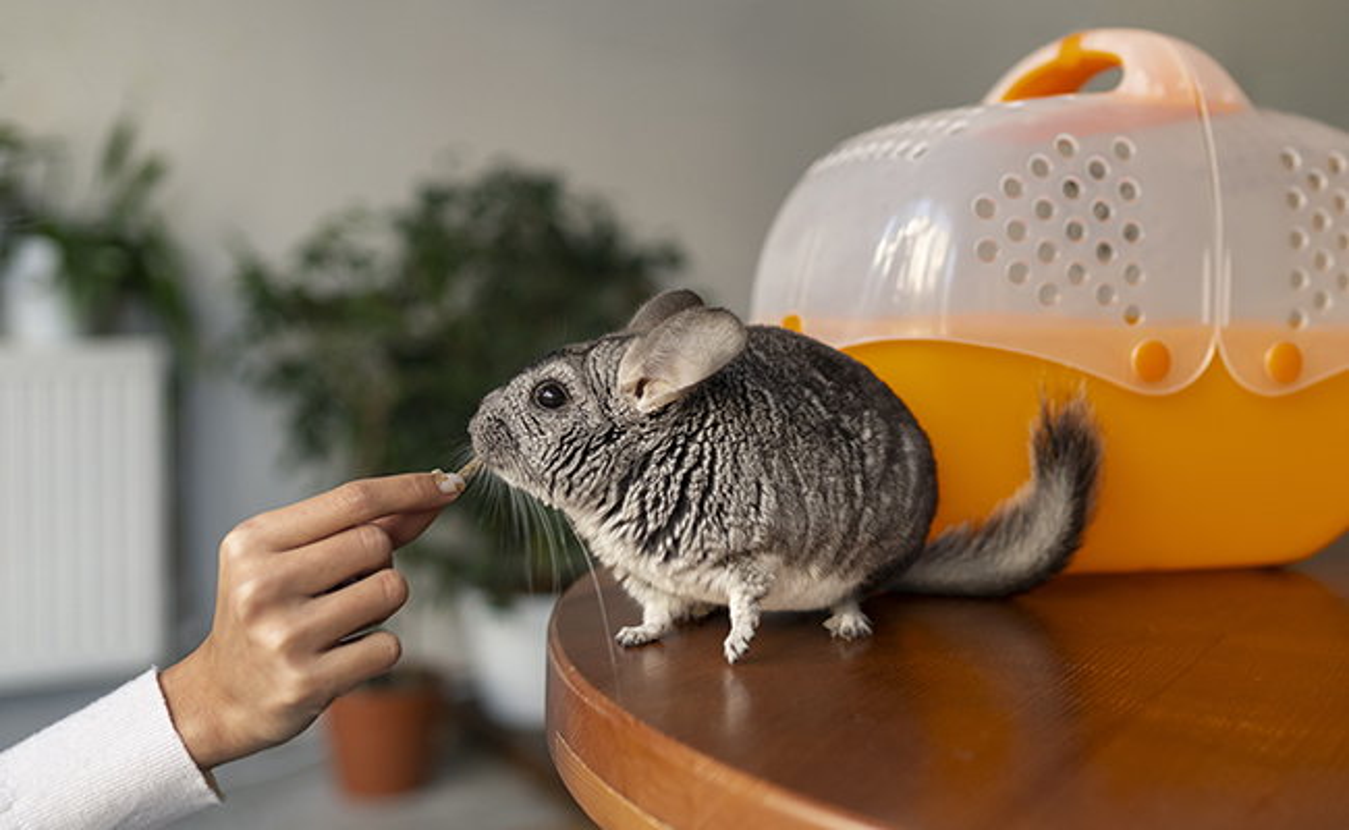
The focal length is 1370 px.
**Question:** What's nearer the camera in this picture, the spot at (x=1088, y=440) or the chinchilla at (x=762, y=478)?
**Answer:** Looks like the chinchilla at (x=762, y=478).

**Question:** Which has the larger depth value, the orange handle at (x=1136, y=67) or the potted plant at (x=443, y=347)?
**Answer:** The potted plant is further.

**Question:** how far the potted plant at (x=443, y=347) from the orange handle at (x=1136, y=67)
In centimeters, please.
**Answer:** Roughly 122.0 cm in a straight line.

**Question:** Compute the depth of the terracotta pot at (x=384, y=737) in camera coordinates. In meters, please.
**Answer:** Roughly 1.667 m from the viewpoint.

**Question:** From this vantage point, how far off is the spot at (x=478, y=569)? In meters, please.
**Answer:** It's roughly 1.719 m from the lens.

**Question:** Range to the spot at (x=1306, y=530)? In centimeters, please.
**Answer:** About 71.8 cm from the camera.

